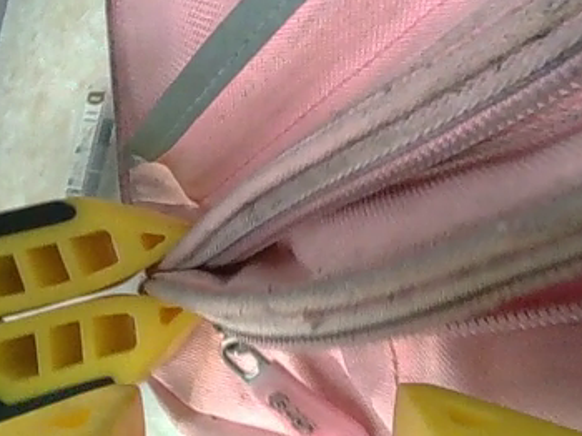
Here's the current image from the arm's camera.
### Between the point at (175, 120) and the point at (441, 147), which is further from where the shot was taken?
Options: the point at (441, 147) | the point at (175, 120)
the point at (175, 120)

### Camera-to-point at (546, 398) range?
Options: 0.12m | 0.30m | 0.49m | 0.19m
0.12m

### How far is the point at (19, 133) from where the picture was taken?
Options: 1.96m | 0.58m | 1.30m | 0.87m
0.58m

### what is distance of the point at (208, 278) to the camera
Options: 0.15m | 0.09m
0.15m

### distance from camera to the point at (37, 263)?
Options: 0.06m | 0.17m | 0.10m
0.17m

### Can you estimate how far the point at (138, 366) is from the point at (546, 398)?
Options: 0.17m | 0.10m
0.10m

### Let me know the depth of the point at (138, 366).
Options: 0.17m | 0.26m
0.17m

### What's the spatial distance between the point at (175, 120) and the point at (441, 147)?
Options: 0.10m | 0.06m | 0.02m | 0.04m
0.10m

